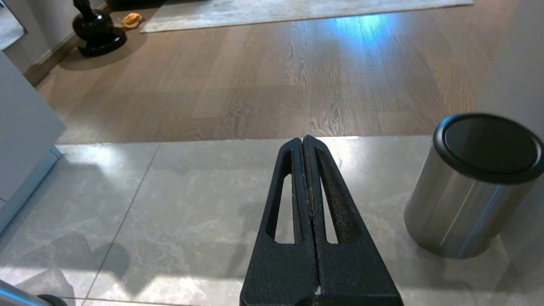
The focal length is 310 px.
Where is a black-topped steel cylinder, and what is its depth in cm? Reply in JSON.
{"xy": [486, 159], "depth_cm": 60.0}
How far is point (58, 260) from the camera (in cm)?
89.1
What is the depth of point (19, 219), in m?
1.002
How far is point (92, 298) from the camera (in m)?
0.804
